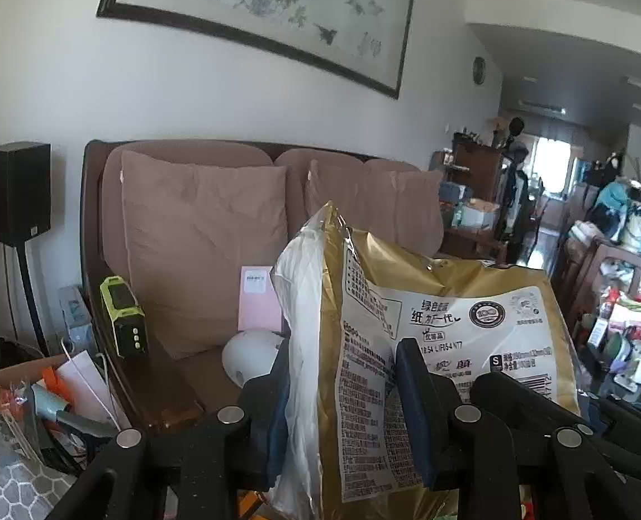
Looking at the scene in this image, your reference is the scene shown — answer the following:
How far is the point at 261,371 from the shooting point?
2.249ft

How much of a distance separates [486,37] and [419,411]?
3.570 metres

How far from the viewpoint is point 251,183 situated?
1.009m

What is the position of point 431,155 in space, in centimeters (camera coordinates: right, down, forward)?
(84.7, -81.6, 249.1)

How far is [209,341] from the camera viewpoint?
2.670ft

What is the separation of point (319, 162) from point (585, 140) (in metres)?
5.106

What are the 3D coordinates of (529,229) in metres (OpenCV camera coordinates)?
(2.910, -0.442, 4.185)

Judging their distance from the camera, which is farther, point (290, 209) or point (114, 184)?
point (290, 209)

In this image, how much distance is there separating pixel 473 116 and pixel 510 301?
3.531 metres

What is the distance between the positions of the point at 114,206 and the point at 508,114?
4.894 metres

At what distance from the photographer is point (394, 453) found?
96mm

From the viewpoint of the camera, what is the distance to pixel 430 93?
218.3 cm

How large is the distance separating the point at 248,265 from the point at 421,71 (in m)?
1.883

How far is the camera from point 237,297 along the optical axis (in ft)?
2.903

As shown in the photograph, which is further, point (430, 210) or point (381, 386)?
point (430, 210)

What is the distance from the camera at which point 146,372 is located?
1.602ft

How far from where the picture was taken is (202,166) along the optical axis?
36.10 inches

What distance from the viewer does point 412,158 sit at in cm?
225.9

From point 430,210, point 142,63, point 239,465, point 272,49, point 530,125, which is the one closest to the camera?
point 239,465

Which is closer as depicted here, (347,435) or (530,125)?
(347,435)

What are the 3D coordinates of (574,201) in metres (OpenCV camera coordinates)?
(1.980, -0.468, 2.151)

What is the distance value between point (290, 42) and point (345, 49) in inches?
14.06

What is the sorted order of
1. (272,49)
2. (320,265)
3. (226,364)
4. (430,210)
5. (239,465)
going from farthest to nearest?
(430,210), (272,49), (226,364), (320,265), (239,465)
